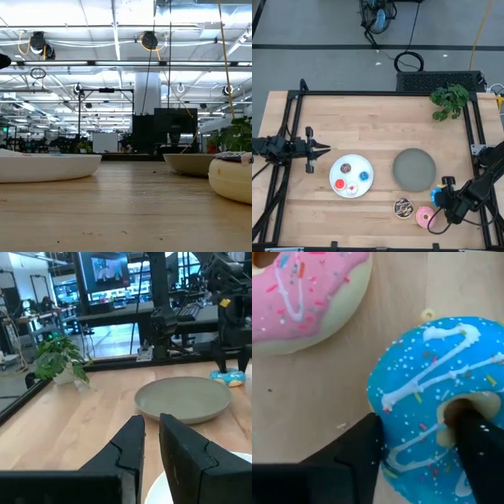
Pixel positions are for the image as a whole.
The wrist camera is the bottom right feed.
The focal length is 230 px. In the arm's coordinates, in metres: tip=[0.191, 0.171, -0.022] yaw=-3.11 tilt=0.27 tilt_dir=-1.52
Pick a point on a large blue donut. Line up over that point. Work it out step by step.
Large blue donut: at (466, 399)
Going straight down, the gripper lands at: (419, 417)
Offset right in the image ≈ 0.016 m
Offset up in the image ≈ 0.011 m
Image right, in the arm's axes = (cos(yaw), sin(yaw)) = (cos(-3.11), sin(-3.11)) = (-1.000, -0.032)
Image up, in the arm's axes = (-sin(yaw), cos(yaw)) = (0.032, -1.000)
Move = offset right × image right + offset up × image up = 0.016 × (-1.000, -0.032) + 0.011 × (0.032, -1.000) = (-0.016, -0.012) m
Goal = tip + move = (0.191, 0.171) + (-0.016, -0.012) = (0.175, 0.159) m
Length of the move = √((-0.016)² + (-0.012)²) = 0.02000 m
Lined up before the move (within 0.02 m)? 0.02000 ≥ 0.02, so no
